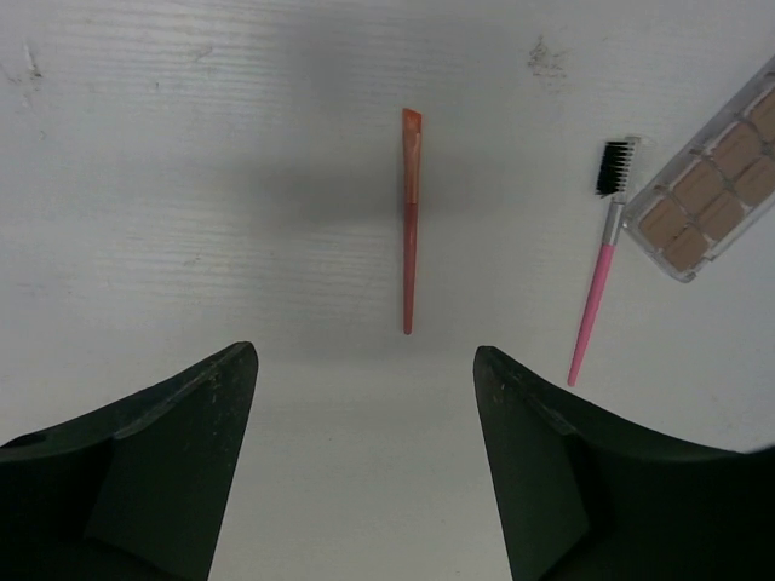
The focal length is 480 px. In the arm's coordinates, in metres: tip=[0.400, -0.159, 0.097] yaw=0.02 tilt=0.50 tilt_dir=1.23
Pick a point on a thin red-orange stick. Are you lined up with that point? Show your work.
Thin red-orange stick: pixel (411, 218)
Going straight down, the gripper lands at: (340, 270)
Offset right in the image ~ 0.031 m
Offset up in the image ~ 0.023 m
Image right, in the arm's axes = (cos(yaw), sin(yaw)) = (cos(0.02), sin(0.02)) = (1.000, 0.020)
Image up, in the arm's axes = (-sin(yaw), cos(yaw)) = (-0.020, 1.000)
Move = offset right * image right + offset up * image up = 0.031 * (1.000, 0.020) + 0.023 * (-0.020, 1.000) = (0.031, 0.024) m
Target = tip + move = (0.400, -0.159) + (0.031, 0.024) = (0.431, -0.135) m
Distance to move = sqrt(0.031**2 + 0.024**2) = 0.039 m
Lined up (within 0.02 m)? 0.039 >= 0.02, so no
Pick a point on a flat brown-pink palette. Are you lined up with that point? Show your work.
Flat brown-pink palette: pixel (715, 182)
Going straight down, the gripper lands at: (340, 270)
Offset right in the image ~ 0.169 m
Offset up in the image ~ 0.040 m
Image right, in the arm's axes = (cos(yaw), sin(yaw)) = (cos(0.02), sin(0.02)) = (1.000, 0.020)
Image up, in the arm's axes = (-sin(yaw), cos(yaw)) = (-0.020, 1.000)
Move = offset right * image right + offset up * image up = 0.169 * (1.000, 0.020) + 0.040 * (-0.020, 1.000) = (0.168, 0.043) m
Target = tip + move = (0.400, -0.159) + (0.168, 0.043) = (0.568, -0.116) m
Distance to move = sqrt(0.168**2 + 0.043**2) = 0.173 m
Lined up (within 0.02 m)? 0.173 >= 0.02, so no
